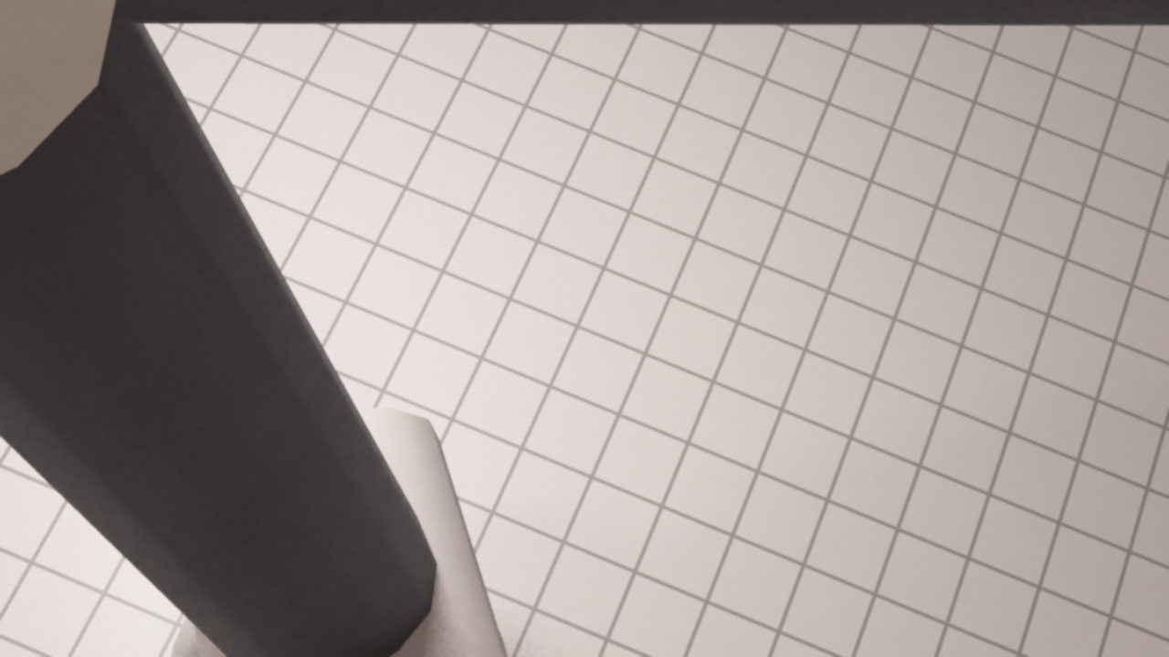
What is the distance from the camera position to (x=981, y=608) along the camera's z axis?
0.928 metres

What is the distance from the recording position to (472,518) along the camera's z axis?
36.17 inches

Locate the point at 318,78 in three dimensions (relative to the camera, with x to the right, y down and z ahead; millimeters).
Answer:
(-130, -122, 1014)

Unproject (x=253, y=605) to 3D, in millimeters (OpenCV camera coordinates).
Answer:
(-97, 81, 611)

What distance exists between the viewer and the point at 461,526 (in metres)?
0.762

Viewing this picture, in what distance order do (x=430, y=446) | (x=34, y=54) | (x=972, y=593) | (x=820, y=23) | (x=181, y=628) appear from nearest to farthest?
(x=34, y=54) < (x=820, y=23) < (x=430, y=446) < (x=181, y=628) < (x=972, y=593)

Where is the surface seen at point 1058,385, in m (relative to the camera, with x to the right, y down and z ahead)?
(0.224, 0.027, 0.984)

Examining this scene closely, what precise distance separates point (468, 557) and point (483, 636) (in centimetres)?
3.2

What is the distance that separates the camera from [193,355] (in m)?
0.469

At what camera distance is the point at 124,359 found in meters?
0.452

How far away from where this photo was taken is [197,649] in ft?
2.760

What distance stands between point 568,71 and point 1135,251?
0.961ft

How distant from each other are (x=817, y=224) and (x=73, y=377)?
60.7cm

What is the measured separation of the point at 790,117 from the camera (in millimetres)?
1036

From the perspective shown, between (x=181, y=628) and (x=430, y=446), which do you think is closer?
(x=430, y=446)

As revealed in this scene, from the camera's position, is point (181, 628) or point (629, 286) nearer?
point (181, 628)

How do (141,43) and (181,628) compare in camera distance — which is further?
(181,628)

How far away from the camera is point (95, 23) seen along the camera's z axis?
1.026ft

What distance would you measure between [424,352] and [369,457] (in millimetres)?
334

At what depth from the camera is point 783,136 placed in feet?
3.380

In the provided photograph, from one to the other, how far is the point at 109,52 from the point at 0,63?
77 millimetres

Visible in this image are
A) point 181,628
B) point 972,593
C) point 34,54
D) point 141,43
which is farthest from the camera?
point 972,593

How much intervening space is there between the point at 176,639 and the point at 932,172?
43.6 cm
